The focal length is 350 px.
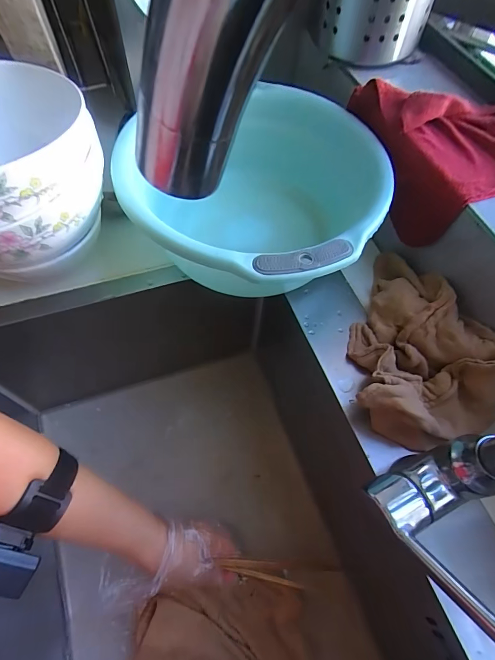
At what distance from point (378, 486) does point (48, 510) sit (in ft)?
0.811

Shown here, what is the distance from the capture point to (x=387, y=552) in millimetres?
405

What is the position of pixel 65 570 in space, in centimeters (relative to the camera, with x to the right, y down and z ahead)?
(-24.4, 32.6, 43.8)

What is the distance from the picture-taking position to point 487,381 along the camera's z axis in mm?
289

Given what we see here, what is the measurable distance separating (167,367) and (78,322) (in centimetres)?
16.1

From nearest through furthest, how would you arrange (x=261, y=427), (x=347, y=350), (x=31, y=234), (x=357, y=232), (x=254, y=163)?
(x=31, y=234)
(x=357, y=232)
(x=347, y=350)
(x=254, y=163)
(x=261, y=427)

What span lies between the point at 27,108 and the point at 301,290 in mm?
301

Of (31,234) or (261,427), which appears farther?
(261,427)

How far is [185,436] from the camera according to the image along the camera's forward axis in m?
0.515

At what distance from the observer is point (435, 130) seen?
0.359 m

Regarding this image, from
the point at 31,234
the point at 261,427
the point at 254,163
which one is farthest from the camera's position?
the point at 261,427

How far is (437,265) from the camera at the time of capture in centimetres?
35.9

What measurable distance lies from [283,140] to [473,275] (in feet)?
0.854

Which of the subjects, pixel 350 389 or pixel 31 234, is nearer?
pixel 31 234

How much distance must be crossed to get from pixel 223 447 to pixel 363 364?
0.867 ft

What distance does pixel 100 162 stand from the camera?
0.322 m

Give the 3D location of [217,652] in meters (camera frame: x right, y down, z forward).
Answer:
(-0.035, 0.375, 0.368)

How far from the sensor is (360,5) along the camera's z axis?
389 mm

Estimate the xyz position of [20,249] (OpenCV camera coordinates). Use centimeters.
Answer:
(-17.9, -6.0, 28.6)

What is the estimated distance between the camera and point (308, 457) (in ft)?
1.620

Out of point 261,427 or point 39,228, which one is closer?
point 39,228

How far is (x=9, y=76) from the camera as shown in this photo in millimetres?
328

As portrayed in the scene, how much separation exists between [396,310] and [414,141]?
0.158 m
